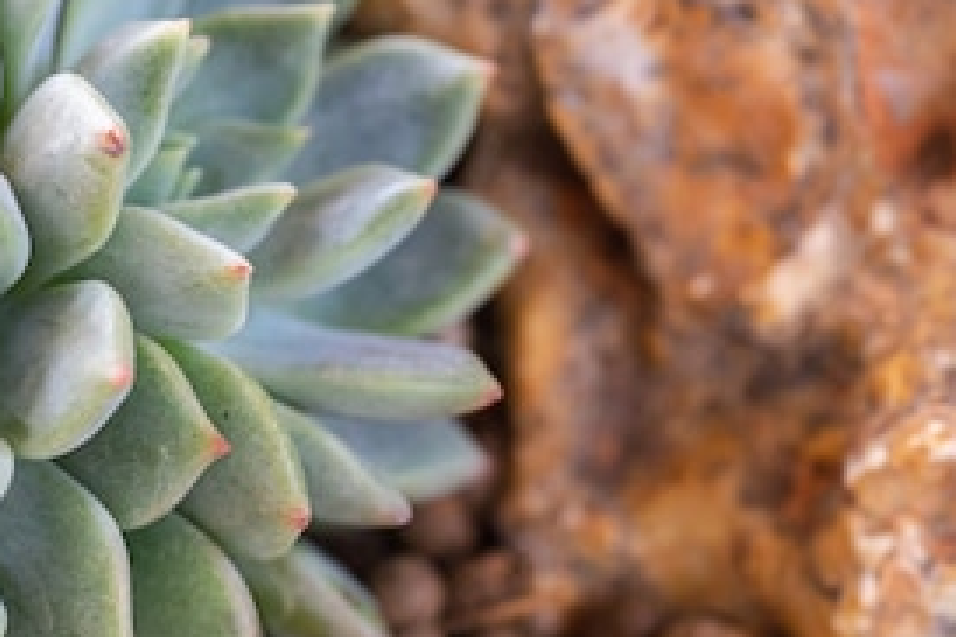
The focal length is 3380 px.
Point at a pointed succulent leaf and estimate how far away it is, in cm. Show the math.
Pixel: (358, 369)
Opposite edges: (218, 348), (499, 393)
Size in the image = sqrt((499 - 218)^2 + (393 - 348)^2) = 285 px
Physical size: about 2.6 cm
Depth = focal length * physical size / size in the image = 3380 * 2.6 / 285 = 30.8 cm
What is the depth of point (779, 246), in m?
0.33
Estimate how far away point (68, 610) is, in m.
0.29
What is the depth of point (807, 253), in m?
0.33
